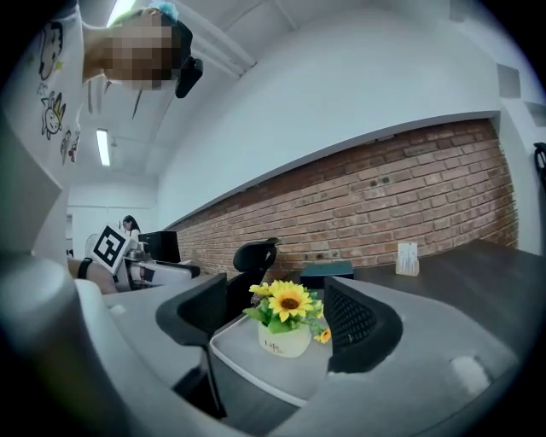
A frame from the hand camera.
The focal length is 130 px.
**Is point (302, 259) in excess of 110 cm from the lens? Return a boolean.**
False

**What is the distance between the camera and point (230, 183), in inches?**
39.2 in.

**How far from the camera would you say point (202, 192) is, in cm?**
127.0 cm.

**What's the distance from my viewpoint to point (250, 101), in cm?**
89.5 cm.

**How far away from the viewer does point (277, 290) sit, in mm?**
266 mm.

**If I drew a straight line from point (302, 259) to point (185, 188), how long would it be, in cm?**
174.3 cm.

